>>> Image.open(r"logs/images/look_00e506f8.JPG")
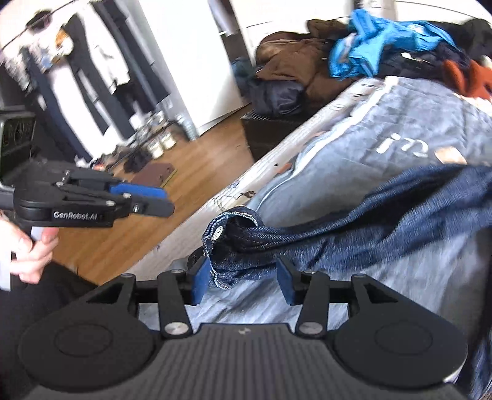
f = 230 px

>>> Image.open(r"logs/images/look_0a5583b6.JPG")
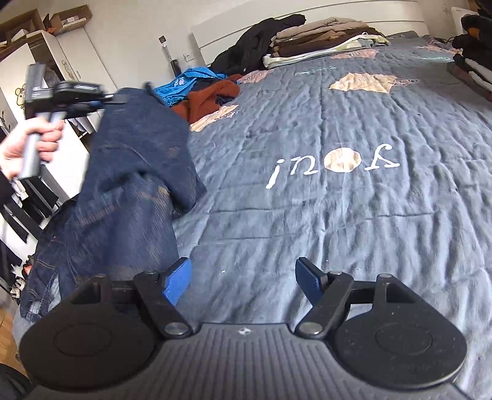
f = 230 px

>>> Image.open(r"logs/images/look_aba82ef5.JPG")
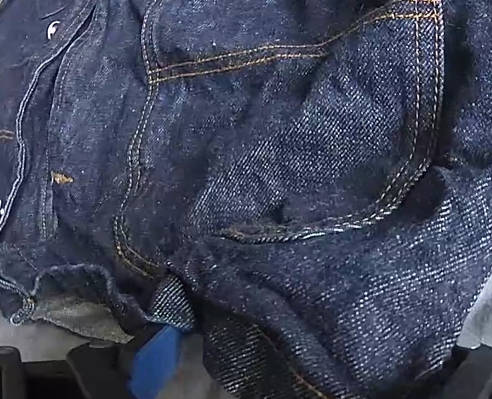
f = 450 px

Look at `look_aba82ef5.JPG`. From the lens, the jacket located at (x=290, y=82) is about 17.4 centimeters away.
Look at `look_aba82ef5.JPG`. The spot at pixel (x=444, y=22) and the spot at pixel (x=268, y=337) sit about 10.9 centimeters from each other.
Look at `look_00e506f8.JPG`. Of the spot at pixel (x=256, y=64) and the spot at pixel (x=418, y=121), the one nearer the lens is the spot at pixel (x=418, y=121).
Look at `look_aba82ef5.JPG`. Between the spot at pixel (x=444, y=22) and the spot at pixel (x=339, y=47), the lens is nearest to the spot at pixel (x=444, y=22).
